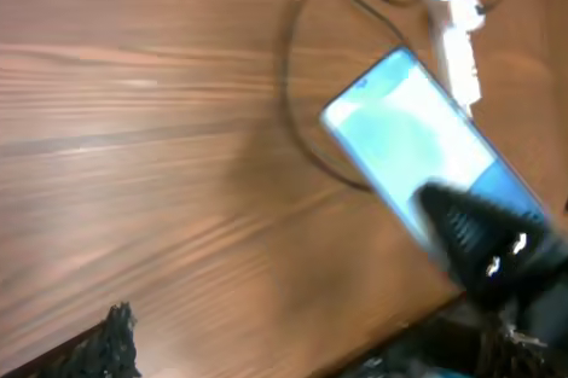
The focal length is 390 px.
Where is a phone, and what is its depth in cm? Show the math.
Pixel: (410, 138)
Opposite edges: (385, 202), (475, 127)
Apparent size = √((475 - 385)² + (202 - 127)²) = 117 px
Real size ≈ 7.6 cm
Depth = focal length × real size / apparent size = 390 × 7.6 / 117 = 25.3 cm
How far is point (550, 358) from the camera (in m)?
0.073
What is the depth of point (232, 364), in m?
0.380
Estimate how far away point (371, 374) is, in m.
0.456
